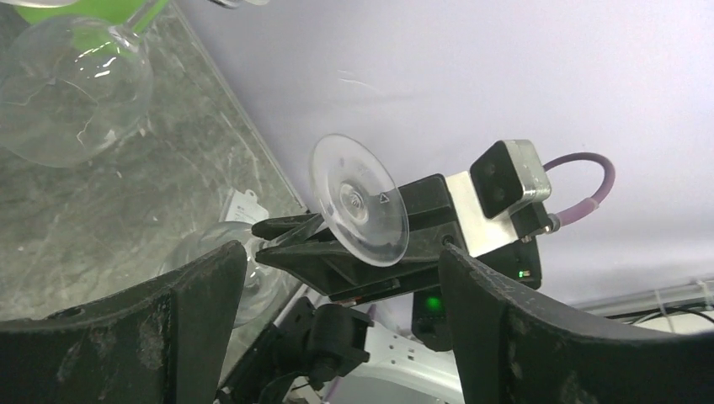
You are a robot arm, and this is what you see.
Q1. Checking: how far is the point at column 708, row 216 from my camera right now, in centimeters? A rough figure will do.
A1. 53 centimeters

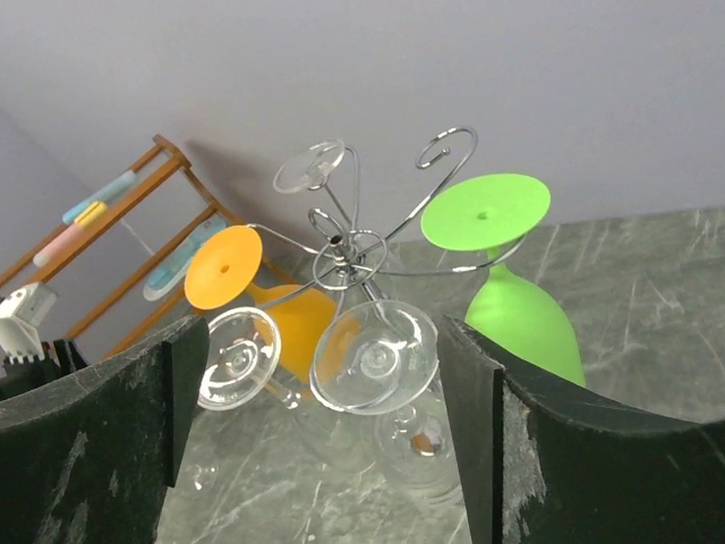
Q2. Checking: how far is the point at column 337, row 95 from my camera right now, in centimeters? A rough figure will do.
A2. 63 centimeters

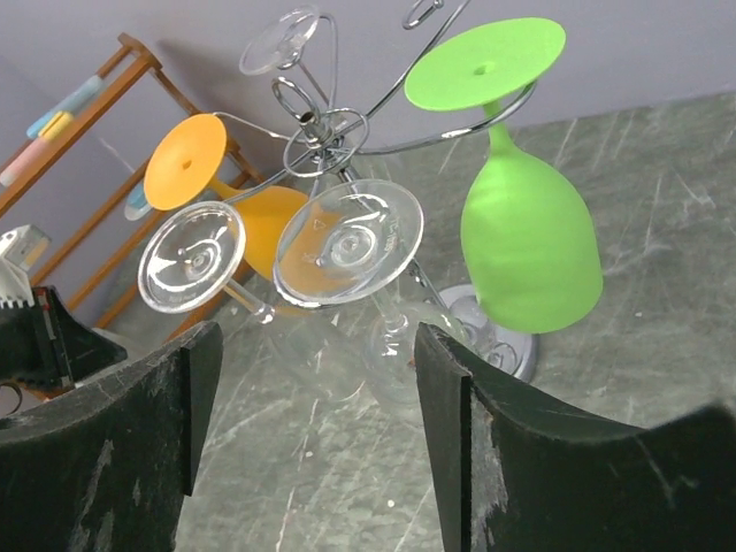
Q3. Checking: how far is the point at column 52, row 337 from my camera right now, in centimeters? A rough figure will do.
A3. 45 centimeters

